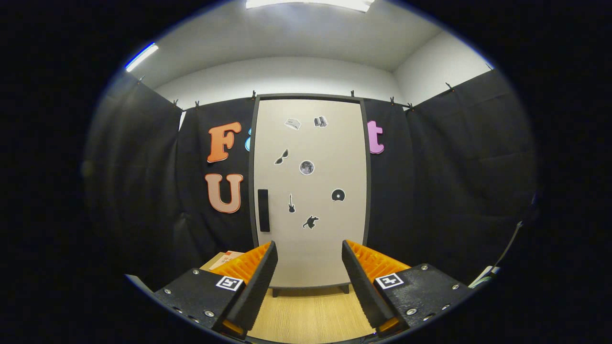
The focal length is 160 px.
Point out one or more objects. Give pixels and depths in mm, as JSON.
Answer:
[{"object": "handle", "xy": [263, 210], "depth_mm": 453}, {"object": "shoe cabinet", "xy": [311, 191], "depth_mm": 466}]

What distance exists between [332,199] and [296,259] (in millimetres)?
271

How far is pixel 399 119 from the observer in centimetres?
111.3

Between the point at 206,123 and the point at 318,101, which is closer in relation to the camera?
the point at 318,101

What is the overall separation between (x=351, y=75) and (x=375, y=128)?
0.741m

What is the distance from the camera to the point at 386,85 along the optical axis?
1260 millimetres

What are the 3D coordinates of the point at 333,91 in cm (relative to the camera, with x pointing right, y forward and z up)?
(21.0, 115.6, 86.5)

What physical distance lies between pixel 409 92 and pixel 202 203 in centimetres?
226.8

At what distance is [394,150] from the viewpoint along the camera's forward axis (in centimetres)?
112.3

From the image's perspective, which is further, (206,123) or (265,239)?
(206,123)

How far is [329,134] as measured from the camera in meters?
0.467

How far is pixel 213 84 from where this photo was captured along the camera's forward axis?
1.017 metres

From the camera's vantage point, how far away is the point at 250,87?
3.480 feet

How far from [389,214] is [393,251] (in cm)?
41.9

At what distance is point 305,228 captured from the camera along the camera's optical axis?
1.532ft

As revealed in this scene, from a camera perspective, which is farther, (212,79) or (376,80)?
(376,80)

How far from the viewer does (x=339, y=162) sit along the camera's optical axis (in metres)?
0.469

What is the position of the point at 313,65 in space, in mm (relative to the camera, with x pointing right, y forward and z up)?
(36, 1151, 1266)
